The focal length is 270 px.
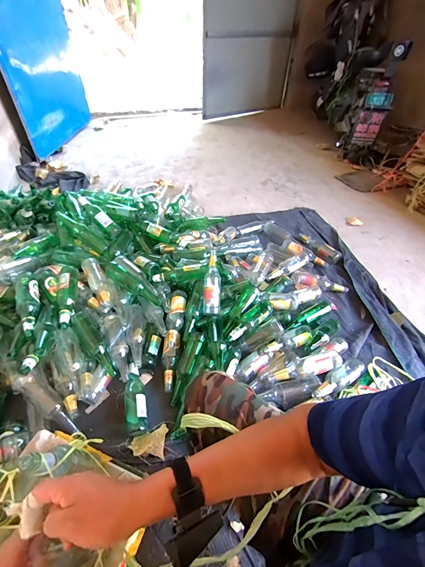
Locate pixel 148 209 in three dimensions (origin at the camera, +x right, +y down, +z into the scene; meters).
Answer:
(-0.339, -0.393, 1.464)

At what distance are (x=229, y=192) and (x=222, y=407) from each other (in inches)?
70.15

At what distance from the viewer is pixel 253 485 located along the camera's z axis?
356mm

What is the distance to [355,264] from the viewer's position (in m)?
1.499

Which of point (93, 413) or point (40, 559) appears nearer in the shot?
point (40, 559)

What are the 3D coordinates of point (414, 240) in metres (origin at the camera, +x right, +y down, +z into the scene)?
(1.301, -0.279, 1.765)

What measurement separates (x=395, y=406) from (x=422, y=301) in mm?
1383

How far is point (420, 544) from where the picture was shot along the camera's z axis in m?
0.178

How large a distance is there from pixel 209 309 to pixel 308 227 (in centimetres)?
103.0

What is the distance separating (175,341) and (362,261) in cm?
118.8

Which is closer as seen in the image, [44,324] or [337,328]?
[44,324]

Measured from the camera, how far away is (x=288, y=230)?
5.550 feet

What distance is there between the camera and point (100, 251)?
1.293m

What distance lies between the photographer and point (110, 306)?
3.507ft

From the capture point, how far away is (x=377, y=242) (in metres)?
1.693

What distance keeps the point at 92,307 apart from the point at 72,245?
0.341 meters

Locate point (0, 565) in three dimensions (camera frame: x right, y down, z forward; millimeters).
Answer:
(-248, 329, 321)

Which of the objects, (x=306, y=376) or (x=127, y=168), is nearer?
(x=306, y=376)

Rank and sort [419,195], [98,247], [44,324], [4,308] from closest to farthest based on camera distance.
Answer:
[44,324], [4,308], [98,247], [419,195]

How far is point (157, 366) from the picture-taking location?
1042mm

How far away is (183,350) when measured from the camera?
3.490ft

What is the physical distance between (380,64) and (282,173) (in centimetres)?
95.3

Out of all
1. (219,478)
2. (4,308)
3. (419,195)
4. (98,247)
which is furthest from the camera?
(419,195)
